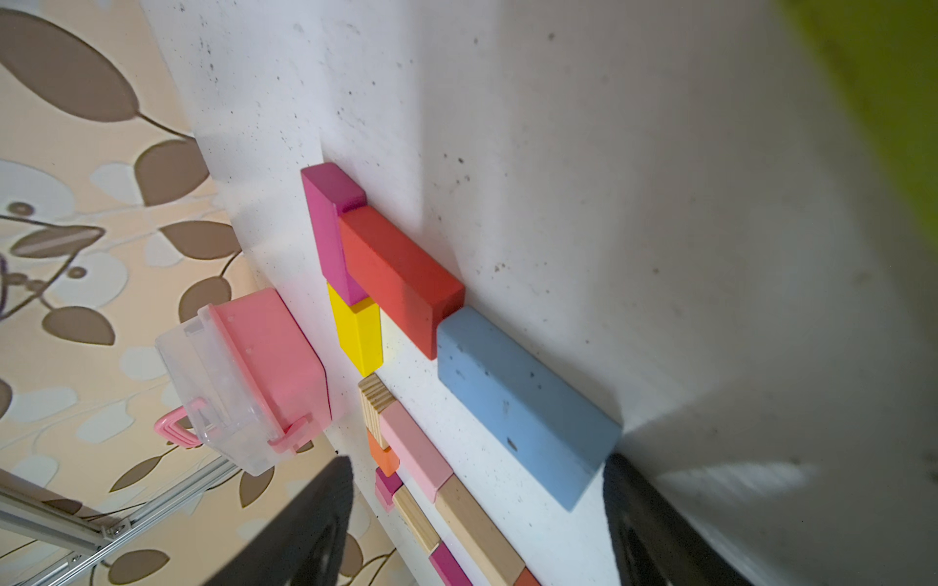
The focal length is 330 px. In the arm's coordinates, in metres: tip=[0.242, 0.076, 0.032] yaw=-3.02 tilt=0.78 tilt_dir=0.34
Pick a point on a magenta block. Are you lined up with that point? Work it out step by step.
Magenta block: at (333, 194)
Where the gripper would land if lowered vertically: (509, 440)
Gap right in the image ~ -0.101 m
Gap up in the image ~ 0.047 m
Image right, in the arm's axes = (cos(yaw), sin(yaw)) = (cos(-3.02), sin(-3.02)) = (-0.993, -0.121)
Image up, in the arm's axes = (-sin(yaw), cos(yaw)) = (0.121, -0.993)
Move = gap right * image right + gap up * image up = -0.101 * (-0.993, -0.121) + 0.047 * (0.121, -0.993) = (0.106, -0.034) m
Target = tip + move = (0.242, 0.076) + (0.106, -0.034) = (0.348, 0.042) m
Distance to move = sqrt(0.106**2 + (-0.034)**2) = 0.111 m
Lined up (within 0.02 m)? 0.111 >= 0.02, so no
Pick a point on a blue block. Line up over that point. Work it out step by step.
Blue block: at (552, 428)
Where the gripper would land if lowered vertically: (509, 440)
Gap right in the image ~ 0.012 m
Gap up in the image ~ 0.018 m
Image right, in the arm's axes = (cos(yaw), sin(yaw)) = (cos(-3.02), sin(-3.02)) = (-0.993, -0.121)
Image up, in the arm's axes = (-sin(yaw), cos(yaw)) = (0.121, -0.993)
Move = gap right * image right + gap up * image up = 0.012 * (-0.993, -0.121) + 0.018 * (0.121, -0.993) = (-0.010, -0.019) m
Target = tip + move = (0.242, 0.076) + (-0.010, -0.019) = (0.232, 0.057) m
Distance to move = sqrt((-0.010)**2 + (-0.019)**2) = 0.021 m
Lined up to begin with (within 0.02 m)? 0.021 >= 0.02, so no
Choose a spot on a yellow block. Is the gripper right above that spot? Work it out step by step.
Yellow block: at (359, 318)
Where the gripper would land if lowered vertically: (509, 440)
Gap right in the image ~ -0.106 m
Gap up in the image ~ -0.019 m (measured parallel to the ground, though from here the point appears above the landing spot)
Image right, in the arm's axes = (cos(yaw), sin(yaw)) = (cos(-3.02), sin(-3.02)) = (-0.993, -0.121)
Image up, in the arm's axes = (-sin(yaw), cos(yaw)) = (0.121, -0.993)
Move = gap right * image right + gap up * image up = -0.106 * (-0.993, -0.121) + (-0.019) * (0.121, -0.993) = (0.103, 0.032) m
Target = tip + move = (0.242, 0.076) + (0.103, 0.032) = (0.345, 0.108) m
Distance to move = sqrt(0.103**2 + 0.032**2) = 0.108 m
Lined up (within 0.02 m)? 0.108 >= 0.02, so no
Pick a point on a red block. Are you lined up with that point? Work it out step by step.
Red block: at (415, 289)
Where the gripper would land if lowered vertically: (509, 440)
Gap right in the image ~ -0.043 m
Gap up in the image ~ 0.032 m
Image right, in the arm's axes = (cos(yaw), sin(yaw)) = (cos(-3.02), sin(-3.02)) = (-0.993, -0.121)
Image up, in the arm's axes = (-sin(yaw), cos(yaw)) = (0.121, -0.993)
Move = gap right * image right + gap up * image up = -0.043 * (-0.993, -0.121) + 0.032 * (0.121, -0.993) = (0.047, -0.027) m
Target = tip + move = (0.242, 0.076) + (0.047, -0.027) = (0.289, 0.049) m
Distance to move = sqrt(0.047**2 + (-0.027)**2) = 0.054 m
Lined up (within 0.02 m)? 0.054 >= 0.02, so no
